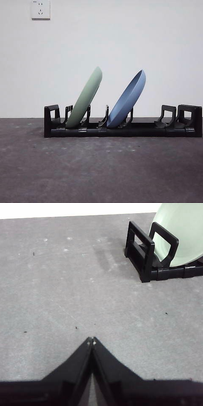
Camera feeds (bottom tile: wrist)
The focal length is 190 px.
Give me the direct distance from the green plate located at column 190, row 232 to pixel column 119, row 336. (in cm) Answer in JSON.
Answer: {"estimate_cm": 26.0}
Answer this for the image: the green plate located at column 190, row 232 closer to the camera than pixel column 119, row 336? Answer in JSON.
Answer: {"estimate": false}
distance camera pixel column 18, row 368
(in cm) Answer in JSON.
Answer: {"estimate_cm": 22.3}
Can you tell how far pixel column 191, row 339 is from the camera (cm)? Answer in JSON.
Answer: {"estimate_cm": 27.1}
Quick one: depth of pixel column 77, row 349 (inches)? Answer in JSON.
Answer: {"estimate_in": 4.3}
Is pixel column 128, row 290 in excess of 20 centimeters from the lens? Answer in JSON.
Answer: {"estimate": true}
